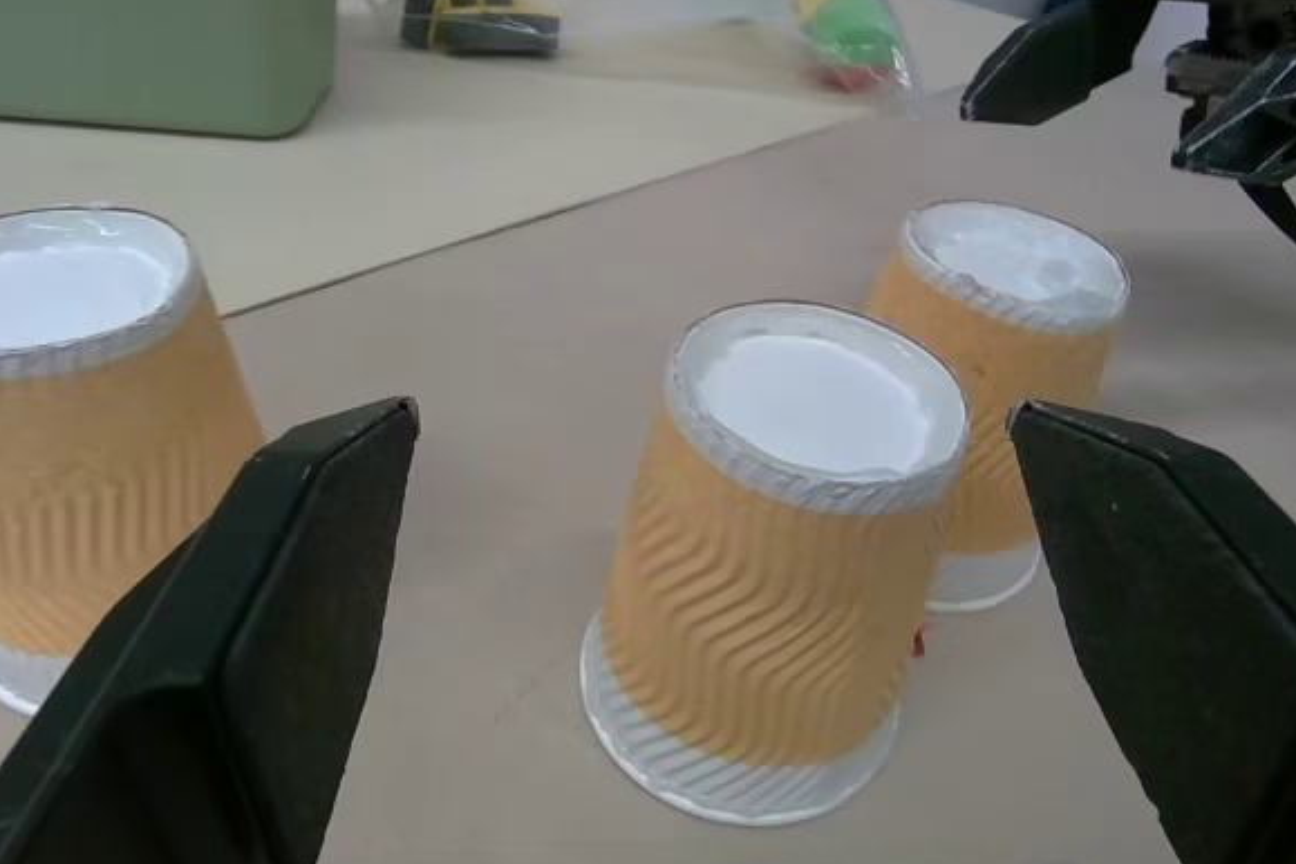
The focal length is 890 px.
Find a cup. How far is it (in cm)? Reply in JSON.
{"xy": [750, 639], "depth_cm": 16.8}
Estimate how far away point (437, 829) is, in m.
0.176
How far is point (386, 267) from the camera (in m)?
0.338
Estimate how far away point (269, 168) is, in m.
0.393
